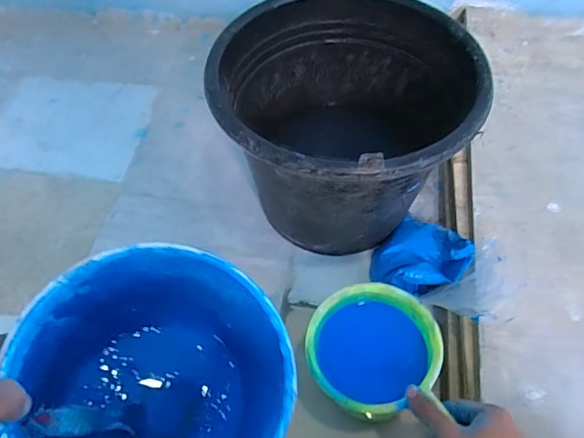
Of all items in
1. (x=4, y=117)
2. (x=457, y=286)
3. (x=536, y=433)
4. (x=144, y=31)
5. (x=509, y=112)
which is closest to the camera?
(x=536, y=433)

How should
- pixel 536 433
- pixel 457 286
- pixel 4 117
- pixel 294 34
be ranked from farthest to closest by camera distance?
pixel 4 117 → pixel 294 34 → pixel 457 286 → pixel 536 433

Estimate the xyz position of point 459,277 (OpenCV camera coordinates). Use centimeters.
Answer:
(20.5, 7.1, 60.3)

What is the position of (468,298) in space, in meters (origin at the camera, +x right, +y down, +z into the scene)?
(0.208, 0.093, 0.581)

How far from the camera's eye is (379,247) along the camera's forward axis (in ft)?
2.264

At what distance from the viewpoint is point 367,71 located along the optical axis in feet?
2.345

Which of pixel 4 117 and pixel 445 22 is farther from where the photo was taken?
pixel 4 117

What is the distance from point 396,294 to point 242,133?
238 millimetres

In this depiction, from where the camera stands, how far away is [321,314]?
532mm

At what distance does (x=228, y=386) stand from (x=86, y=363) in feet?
0.427

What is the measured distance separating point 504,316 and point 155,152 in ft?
1.873

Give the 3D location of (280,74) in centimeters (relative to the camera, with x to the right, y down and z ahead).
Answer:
(-1.7, -20.7, 70.2)

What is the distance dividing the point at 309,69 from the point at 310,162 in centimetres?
28.9

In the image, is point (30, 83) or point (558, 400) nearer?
point (558, 400)

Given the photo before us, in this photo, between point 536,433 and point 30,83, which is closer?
point 536,433

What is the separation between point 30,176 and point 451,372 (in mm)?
683

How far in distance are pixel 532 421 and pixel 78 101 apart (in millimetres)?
832

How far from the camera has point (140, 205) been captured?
2.457ft

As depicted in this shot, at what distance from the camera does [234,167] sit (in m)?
0.768

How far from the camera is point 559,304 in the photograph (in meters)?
0.563

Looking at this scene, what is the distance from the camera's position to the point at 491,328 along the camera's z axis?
541 millimetres

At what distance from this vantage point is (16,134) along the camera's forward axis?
83.1 cm

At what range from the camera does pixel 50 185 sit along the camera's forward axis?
2.510 ft
